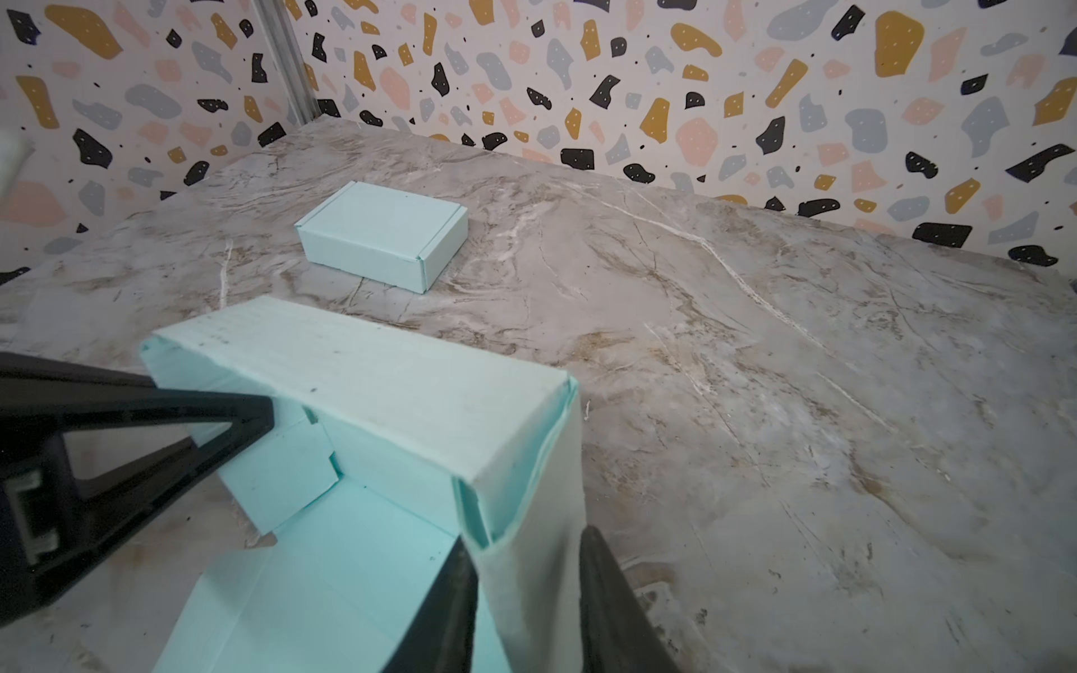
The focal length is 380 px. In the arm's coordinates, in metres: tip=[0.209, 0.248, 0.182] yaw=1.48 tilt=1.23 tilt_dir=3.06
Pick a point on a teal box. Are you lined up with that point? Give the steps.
Teal box: pixel (387, 234)
Spot straight below the gripper: (525, 548)
Error right in the picture ≈ -0.148 m
Error up in the picture ≈ 0.316 m
Picture right, in the arm's axes = (cos(yaw), sin(yaw)) = (cos(1.48), sin(1.48)) = (0.091, 0.996)
Picture up, in the arm's axes = (-sin(yaw), cos(yaw)) = (-0.996, 0.091)
Move = error right × picture right + error up × picture up = -0.148 × (0.091, 0.996) + 0.316 × (-0.996, 0.091) = (-0.328, -0.119) m
New position = tip + move = (0.209, 0.248) + (-0.328, -0.119) = (-0.119, 0.129) m
Distance to move = √((-0.328)² + (-0.119)²) = 0.349 m
Lined up (within 0.02 m)? 0.349 ≥ 0.02, so no
